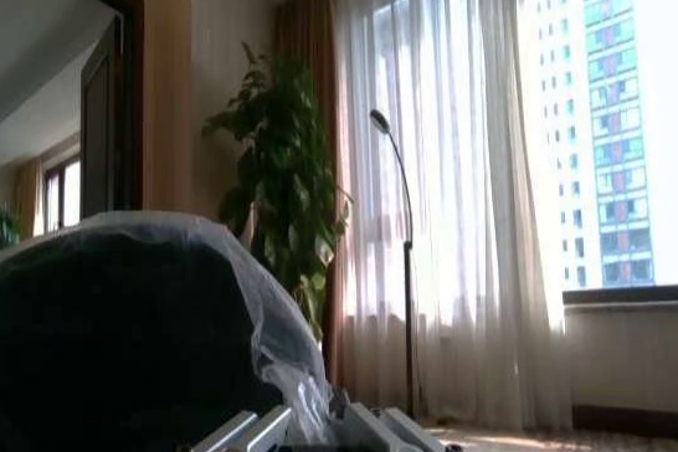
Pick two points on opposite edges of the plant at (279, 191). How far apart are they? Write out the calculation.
Real size ≈ 63.9 cm
Edge pixels: (220, 209), (332, 176)
Size in pixels = √((332 − 220)² + (209 − 176)²) = 117 px
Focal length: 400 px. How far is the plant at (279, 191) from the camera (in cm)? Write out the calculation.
Depth = focal length × real size ÷ size in pixels = 400 × 63.9 ÷ 117 = 218.5 cm
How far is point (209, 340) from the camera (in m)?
0.223
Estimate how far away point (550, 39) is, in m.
2.308
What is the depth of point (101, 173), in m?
2.698
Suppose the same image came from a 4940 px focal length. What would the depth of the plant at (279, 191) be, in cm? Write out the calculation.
Depth = focal length × real size ÷ size in pixels = 4940 × 63.9 ÷ 117 = 2698.0 cm
